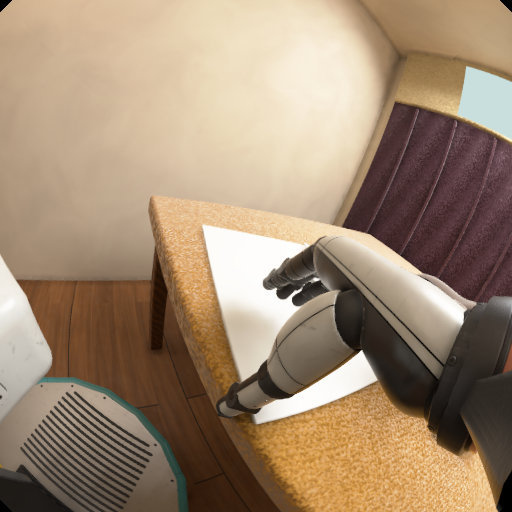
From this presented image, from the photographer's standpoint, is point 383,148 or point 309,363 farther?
point 383,148

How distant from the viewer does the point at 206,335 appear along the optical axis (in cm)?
24.2

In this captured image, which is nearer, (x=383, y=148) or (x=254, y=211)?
(x=254, y=211)

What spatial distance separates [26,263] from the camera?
733 millimetres

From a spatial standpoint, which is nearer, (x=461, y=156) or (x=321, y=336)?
(x=321, y=336)

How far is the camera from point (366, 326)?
0.266 ft

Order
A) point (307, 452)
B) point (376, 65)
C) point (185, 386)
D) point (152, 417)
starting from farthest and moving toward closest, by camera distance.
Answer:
1. point (376, 65)
2. point (185, 386)
3. point (152, 417)
4. point (307, 452)

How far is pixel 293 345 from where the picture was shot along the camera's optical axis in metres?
0.10

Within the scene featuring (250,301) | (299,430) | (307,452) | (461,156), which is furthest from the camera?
(461,156)

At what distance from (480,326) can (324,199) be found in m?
1.84

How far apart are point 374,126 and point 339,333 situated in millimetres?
2164

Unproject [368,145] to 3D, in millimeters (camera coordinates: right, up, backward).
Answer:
(1046, 1028, -1607)

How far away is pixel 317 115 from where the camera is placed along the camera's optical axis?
1.21 m

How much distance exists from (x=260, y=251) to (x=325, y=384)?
32.4 centimetres

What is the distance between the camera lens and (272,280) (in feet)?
0.82

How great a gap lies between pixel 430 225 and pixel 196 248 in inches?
62.44

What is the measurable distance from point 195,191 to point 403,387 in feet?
4.03

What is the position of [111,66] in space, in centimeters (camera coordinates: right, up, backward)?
(-64.8, 85.0, -52.0)

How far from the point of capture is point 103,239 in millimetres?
988

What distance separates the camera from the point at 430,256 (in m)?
1.17

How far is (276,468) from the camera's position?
0.407 feet

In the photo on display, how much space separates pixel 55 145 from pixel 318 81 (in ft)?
5.16

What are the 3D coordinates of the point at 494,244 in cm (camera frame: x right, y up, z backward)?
(156.5, 7.5, -75.8)
